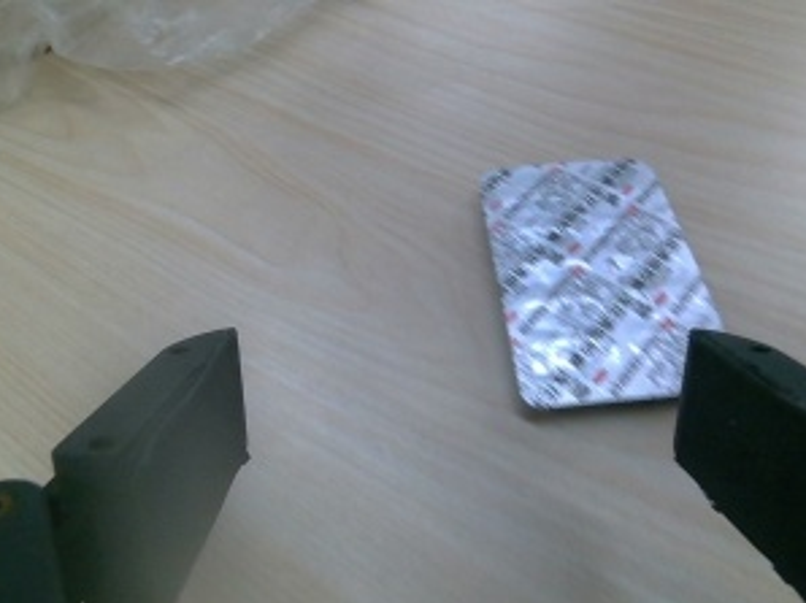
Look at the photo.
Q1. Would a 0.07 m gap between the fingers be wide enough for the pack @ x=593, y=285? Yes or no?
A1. yes

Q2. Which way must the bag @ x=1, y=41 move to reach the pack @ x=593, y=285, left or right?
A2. right

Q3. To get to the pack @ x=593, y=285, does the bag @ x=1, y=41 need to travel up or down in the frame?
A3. down

